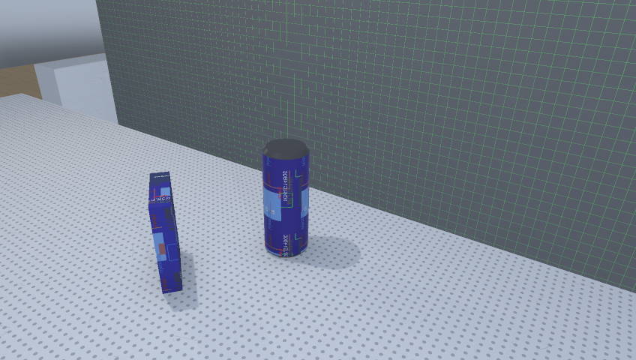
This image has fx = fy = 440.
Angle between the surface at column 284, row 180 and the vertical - 0°
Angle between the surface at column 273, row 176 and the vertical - 0°
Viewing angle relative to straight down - 63°
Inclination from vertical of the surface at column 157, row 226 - 0°
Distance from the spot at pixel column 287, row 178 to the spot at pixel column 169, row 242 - 13.6 cm
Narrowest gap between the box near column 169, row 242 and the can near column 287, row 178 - 9.9 cm
